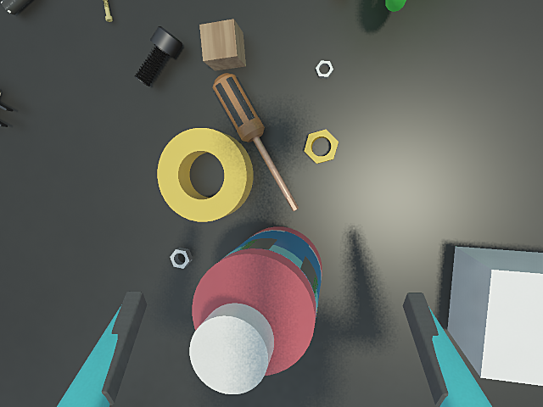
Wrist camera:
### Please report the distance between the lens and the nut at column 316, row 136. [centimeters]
22.8 centimeters

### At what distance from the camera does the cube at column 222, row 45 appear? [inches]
8.7 inches

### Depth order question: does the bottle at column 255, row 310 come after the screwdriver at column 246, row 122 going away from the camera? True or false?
false

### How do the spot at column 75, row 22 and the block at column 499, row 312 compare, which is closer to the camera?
the block at column 499, row 312

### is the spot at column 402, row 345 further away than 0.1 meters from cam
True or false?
true

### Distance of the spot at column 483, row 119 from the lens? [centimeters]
22.0 centimeters

